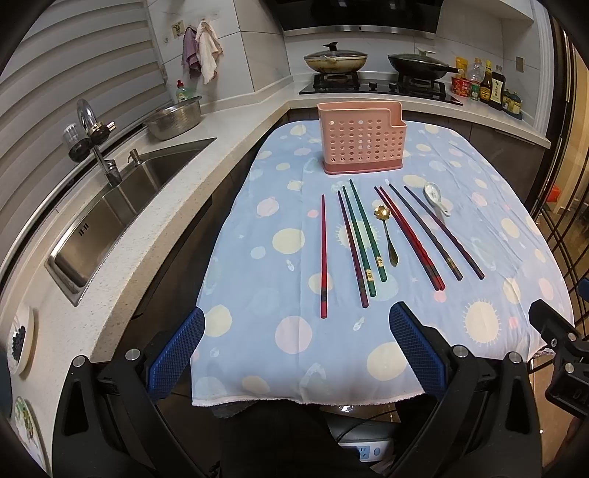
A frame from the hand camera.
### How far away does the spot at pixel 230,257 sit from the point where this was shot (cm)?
35.5cm

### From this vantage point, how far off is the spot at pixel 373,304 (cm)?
26.7cm

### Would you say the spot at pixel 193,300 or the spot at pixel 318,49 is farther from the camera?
The spot at pixel 318,49

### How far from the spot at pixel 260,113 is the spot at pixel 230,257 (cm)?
61.1cm

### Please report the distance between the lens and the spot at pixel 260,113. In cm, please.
72.5cm

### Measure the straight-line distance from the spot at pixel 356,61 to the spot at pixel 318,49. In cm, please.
43.1cm

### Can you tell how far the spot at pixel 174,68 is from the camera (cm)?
75.2cm

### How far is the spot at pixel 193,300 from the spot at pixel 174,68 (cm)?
108.3cm

